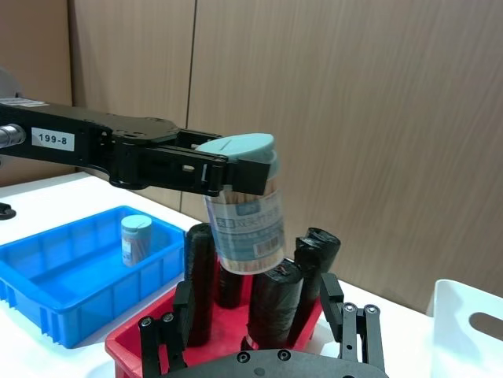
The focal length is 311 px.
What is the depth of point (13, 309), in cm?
41.4
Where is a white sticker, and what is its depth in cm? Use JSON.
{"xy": [54, 139], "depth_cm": 15.5}
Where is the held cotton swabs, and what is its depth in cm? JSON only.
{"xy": [240, 198], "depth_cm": 17.5}
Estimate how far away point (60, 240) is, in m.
0.494
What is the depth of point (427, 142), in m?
0.479
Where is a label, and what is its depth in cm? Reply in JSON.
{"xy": [250, 231], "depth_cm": 18.4}
